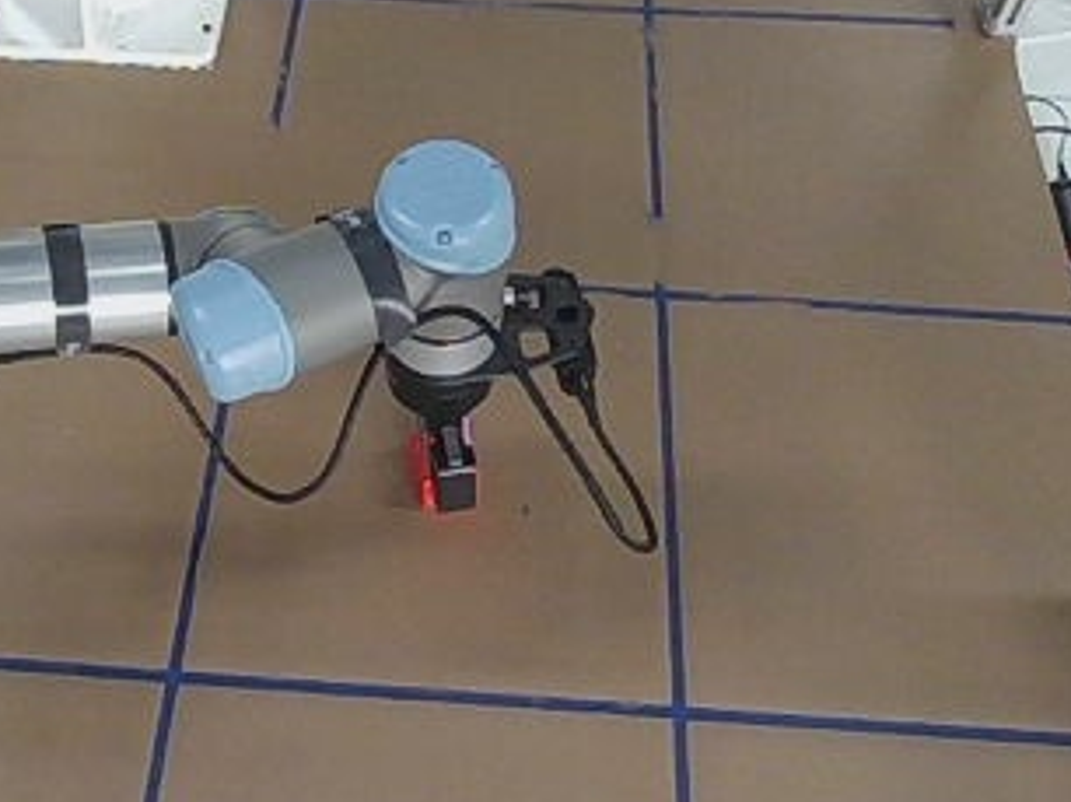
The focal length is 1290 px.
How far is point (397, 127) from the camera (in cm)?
136.0
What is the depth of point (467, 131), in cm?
135.8
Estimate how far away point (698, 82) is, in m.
1.40
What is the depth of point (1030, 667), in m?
1.03
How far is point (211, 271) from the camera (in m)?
0.70
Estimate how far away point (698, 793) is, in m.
0.97
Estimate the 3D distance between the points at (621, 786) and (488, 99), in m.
0.72
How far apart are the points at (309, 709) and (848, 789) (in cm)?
41.4
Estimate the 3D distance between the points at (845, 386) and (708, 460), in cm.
15.5
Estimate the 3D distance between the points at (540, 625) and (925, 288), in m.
0.52
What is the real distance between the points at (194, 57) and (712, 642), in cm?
81.4
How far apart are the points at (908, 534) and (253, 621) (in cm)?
55.5
